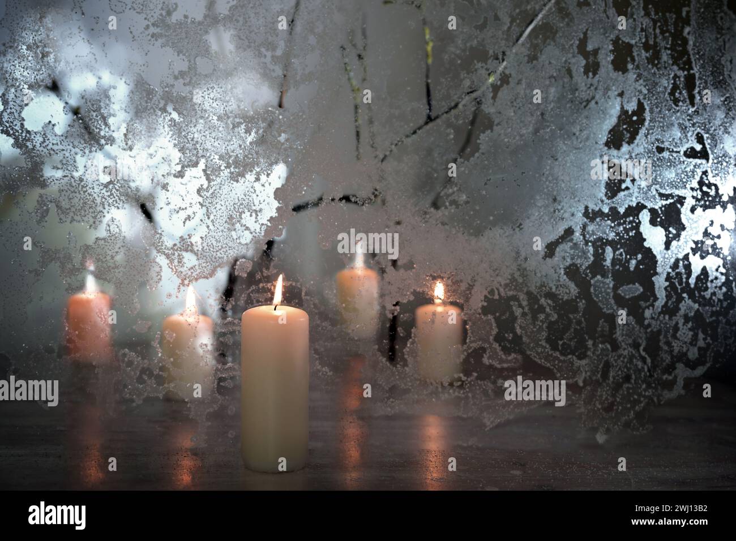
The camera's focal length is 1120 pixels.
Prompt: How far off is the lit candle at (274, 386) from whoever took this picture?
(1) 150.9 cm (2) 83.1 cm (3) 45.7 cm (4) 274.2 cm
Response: 2

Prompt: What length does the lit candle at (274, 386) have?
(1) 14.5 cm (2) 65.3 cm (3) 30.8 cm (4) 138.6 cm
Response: 1

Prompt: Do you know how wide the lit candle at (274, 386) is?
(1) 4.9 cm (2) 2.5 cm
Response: 1

